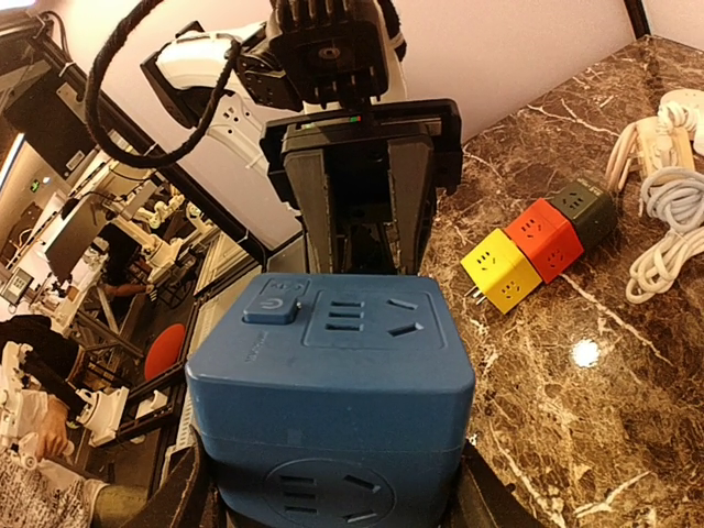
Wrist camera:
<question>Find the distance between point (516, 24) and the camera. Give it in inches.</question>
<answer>~21.7 inches.</answer>
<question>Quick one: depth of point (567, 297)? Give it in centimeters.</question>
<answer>~35.5 centimeters.</answer>
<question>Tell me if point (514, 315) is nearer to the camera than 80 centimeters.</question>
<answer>Yes.</answer>
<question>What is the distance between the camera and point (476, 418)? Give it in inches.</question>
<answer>~13.4 inches.</answer>
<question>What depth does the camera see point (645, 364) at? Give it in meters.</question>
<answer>~0.257 meters.</answer>
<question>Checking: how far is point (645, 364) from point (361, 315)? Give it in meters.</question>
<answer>~0.326 meters.</answer>
